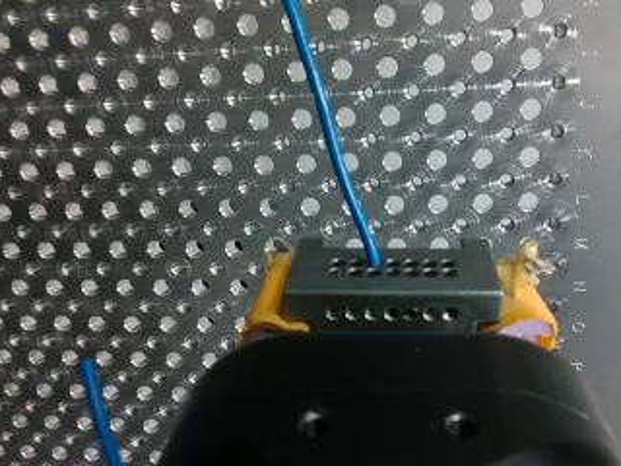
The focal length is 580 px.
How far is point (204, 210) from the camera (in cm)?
28.1
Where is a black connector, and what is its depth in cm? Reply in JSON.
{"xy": [387, 278], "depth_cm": 12.5}
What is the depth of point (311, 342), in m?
0.085
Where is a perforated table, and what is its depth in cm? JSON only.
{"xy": [127, 146], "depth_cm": 27.8}
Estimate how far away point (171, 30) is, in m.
0.260
